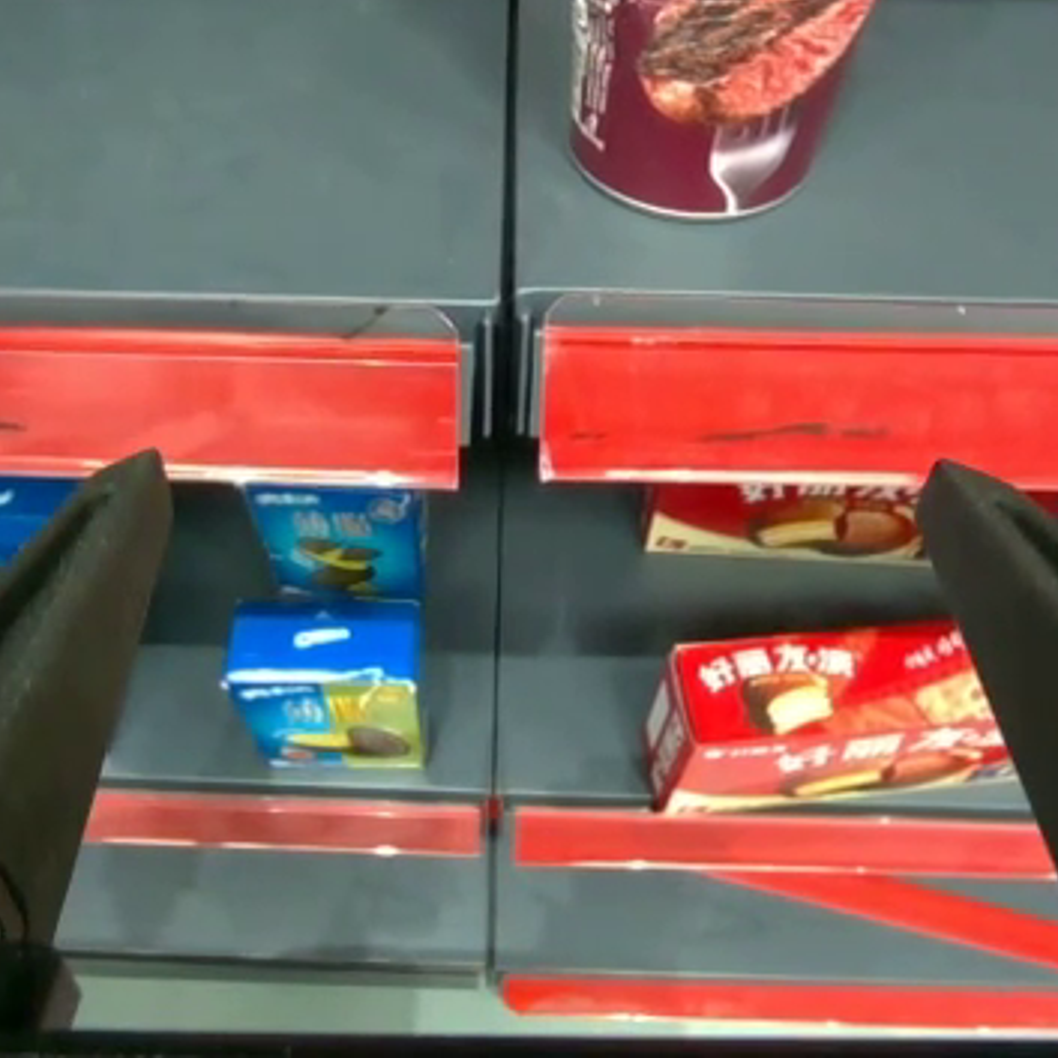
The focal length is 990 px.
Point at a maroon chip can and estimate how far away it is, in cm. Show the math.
Pixel: (708, 55)
Endpoints: (573, 98), (831, 98)
Apparent span = 831 − 573 = 258 px
Real span ≈ 6.3 cm
Distance = focal length × real span ÷ apparent span = 990 × 6.3 ÷ 258 = 24.2 cm
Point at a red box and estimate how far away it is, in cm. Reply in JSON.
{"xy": [795, 717], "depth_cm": 49.6}
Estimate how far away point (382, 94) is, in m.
0.287
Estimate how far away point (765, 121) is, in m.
0.234
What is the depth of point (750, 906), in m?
0.860
